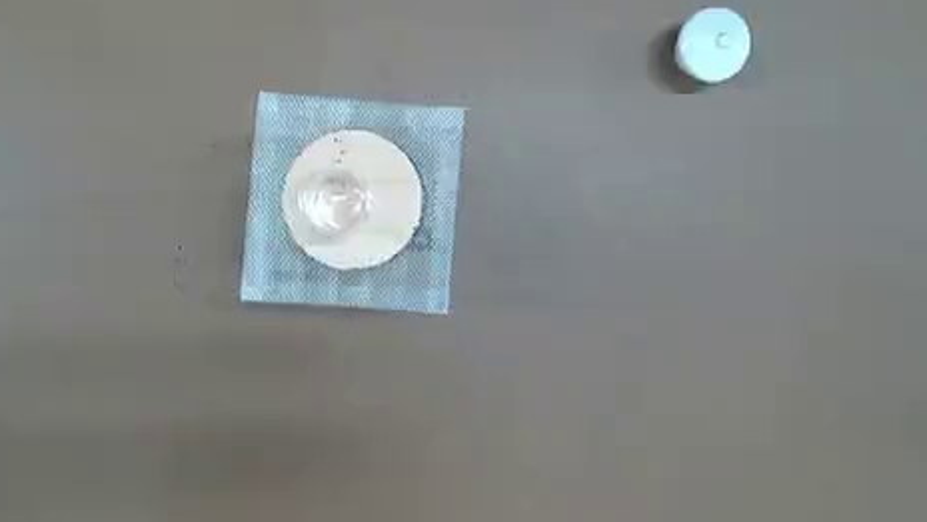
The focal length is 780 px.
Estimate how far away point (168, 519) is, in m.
0.610
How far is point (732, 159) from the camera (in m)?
0.589
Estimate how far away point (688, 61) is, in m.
0.550
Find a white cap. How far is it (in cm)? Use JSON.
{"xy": [714, 45], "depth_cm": 54.7}
